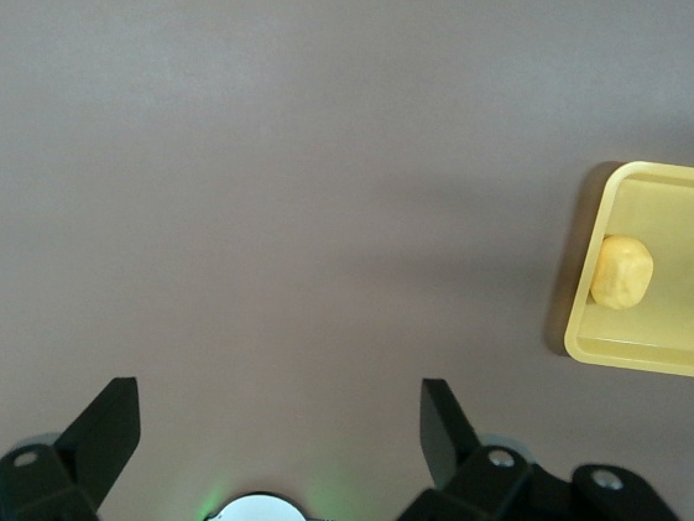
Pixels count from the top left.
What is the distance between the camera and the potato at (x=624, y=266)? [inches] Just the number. 22.8
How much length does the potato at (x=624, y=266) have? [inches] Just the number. 3.6
